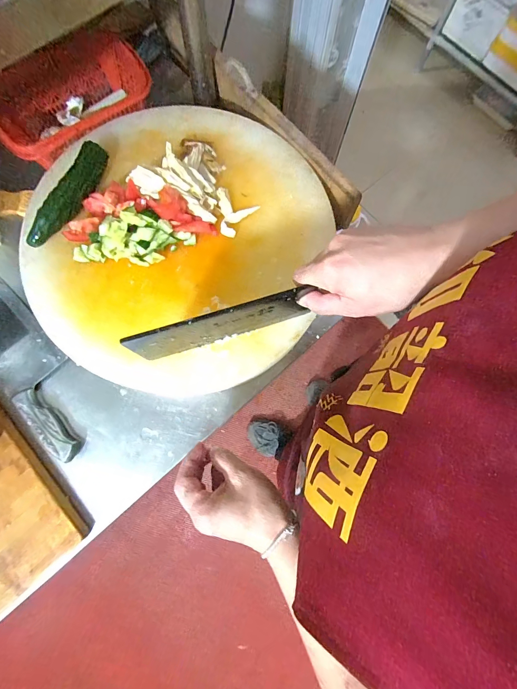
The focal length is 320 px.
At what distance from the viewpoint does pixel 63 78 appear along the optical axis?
504 millimetres

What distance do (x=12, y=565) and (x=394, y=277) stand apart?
1.708 ft

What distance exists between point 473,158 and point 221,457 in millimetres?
1956

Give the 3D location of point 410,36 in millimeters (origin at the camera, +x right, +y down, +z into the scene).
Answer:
(682, -1377, 1438)

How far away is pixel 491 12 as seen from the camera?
1.30 m

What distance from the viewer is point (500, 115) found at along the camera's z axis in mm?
1446

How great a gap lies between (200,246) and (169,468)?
0.970 feet

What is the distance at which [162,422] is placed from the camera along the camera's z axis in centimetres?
44.5

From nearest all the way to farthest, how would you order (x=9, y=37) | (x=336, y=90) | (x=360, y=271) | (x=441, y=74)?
1. (x=360, y=271)
2. (x=9, y=37)
3. (x=336, y=90)
4. (x=441, y=74)

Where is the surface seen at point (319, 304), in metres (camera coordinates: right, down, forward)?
(0.056, -0.036, 0.292)

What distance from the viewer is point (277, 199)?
1.452 feet

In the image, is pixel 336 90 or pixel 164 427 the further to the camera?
pixel 336 90

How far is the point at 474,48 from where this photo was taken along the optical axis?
4.585 feet

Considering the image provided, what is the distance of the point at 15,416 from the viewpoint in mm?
427

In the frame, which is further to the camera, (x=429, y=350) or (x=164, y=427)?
(x=164, y=427)

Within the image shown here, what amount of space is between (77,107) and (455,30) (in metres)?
1.72

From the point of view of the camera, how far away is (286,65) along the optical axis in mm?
892

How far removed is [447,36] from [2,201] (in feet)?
6.19

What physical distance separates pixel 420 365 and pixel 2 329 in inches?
21.03

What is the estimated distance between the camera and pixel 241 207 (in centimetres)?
43.8

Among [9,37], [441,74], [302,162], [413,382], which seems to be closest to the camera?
[413,382]

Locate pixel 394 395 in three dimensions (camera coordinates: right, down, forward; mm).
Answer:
(78, 29, 183)

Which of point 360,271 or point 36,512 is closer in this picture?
point 360,271
